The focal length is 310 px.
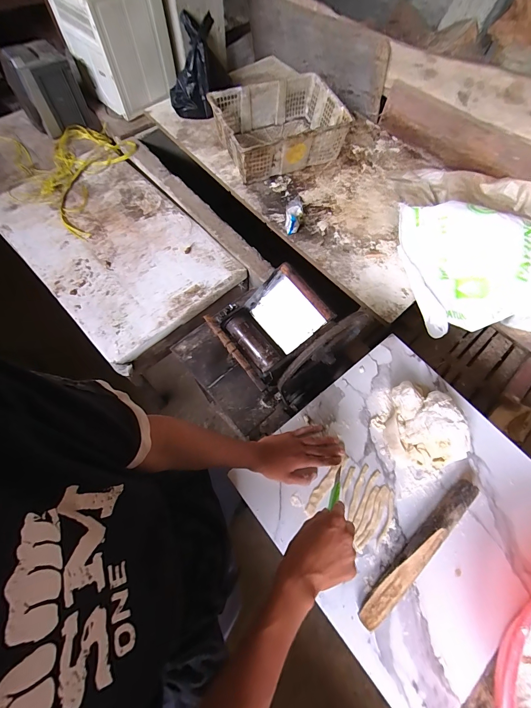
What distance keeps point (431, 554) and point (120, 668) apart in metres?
0.494

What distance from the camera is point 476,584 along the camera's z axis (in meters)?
0.545

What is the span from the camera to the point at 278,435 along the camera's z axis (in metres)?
0.623

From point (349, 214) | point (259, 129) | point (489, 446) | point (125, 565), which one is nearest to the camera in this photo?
point (125, 565)

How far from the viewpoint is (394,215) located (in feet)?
3.827

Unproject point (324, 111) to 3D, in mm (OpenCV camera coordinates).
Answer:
(244, -994, 1241)

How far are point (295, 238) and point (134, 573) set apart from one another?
1.037 metres

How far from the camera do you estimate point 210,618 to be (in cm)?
42.8

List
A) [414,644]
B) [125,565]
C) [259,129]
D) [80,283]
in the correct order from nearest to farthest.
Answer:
[125,565] < [414,644] < [80,283] < [259,129]

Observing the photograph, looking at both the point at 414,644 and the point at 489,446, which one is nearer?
the point at 414,644

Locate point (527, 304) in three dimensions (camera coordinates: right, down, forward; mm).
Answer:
(755, -143, 874)

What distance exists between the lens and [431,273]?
97.8cm

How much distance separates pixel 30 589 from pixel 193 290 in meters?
0.899

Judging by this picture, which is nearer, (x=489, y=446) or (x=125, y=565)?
(x=125, y=565)

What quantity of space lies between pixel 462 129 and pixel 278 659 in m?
1.664

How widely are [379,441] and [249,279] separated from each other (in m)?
0.697

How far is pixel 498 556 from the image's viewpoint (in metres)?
0.563

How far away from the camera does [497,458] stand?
62.9 cm

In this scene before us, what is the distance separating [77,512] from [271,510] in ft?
1.261

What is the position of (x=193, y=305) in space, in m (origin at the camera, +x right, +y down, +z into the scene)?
(-0.232, -0.159, 1.014)

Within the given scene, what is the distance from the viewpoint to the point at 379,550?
0.563 metres

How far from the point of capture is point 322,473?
609 millimetres

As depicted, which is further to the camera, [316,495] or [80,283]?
[80,283]
